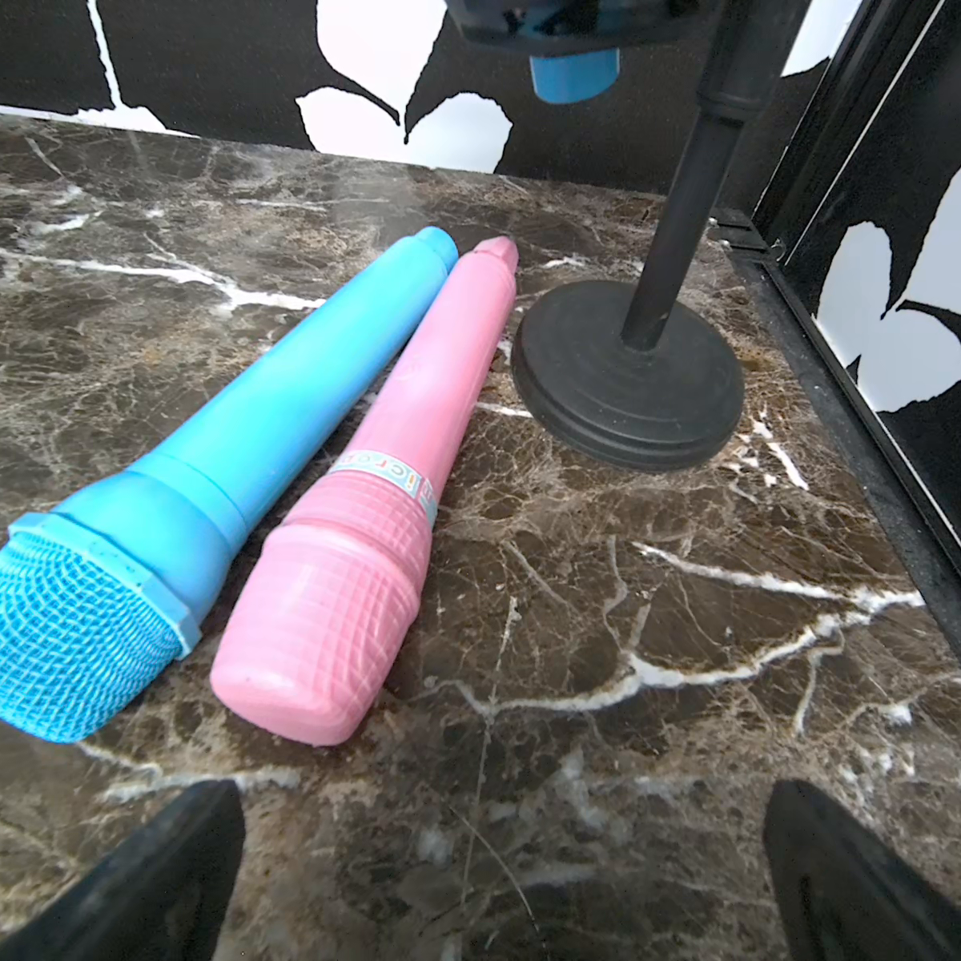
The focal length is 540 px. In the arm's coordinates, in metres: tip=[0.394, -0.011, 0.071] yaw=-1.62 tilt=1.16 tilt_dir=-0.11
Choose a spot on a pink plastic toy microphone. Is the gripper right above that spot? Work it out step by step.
Pink plastic toy microphone: pixel (323, 612)
Going straight down, the gripper lands at: (469, 857)
Offset right in the image ≈ -0.041 m
Offset up in the image ≈ 0.040 m
Image right, in the arm's axes = (cos(yaw), sin(yaw)) = (cos(-1.62), sin(-1.62)) = (-0.049, -0.999)
Image up, in the arm's axes = (-sin(yaw), cos(yaw)) = (0.999, -0.049)
Move = offset right * image right + offset up * image up = -0.041 * (-0.049, -0.999) + 0.040 * (0.999, -0.049) = (0.042, 0.039) m
New position = tip + move = (0.394, -0.011) + (0.042, 0.039) = (0.436, 0.028) m
Length of the move = sqrt(0.042^2 + 0.039^2) = 0.057 m
Lined up (within 0.02 m)? 0.057 >= 0.02, so no
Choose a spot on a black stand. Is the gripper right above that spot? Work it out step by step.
Black stand: pixel (628, 375)
Going straight down, the gripper lands at: (469, 857)
Offset right in the image ≈ 0.061 m
Offset up in the image ≈ 0.166 m
Image right, in the arm's axes = (cos(yaw), sin(yaw)) = (cos(-1.62), sin(-1.62)) = (-0.049, -0.999)
Image up, in the arm's axes = (-sin(yaw), cos(yaw)) = (0.999, -0.049)
Move = offset right * image right + offset up * image up = 0.061 * (-0.049, -0.999) + 0.166 * (0.999, -0.049) = (0.163, -0.069) m
New position = tip + move = (0.394, -0.011) + (0.163, -0.069) = (0.557, -0.080) m
Length of the move = sqrt(0.163^2 + (-0.069)^2) = 0.177 m
Lined up (within 0.02 m)? 0.177 >= 0.02, so no
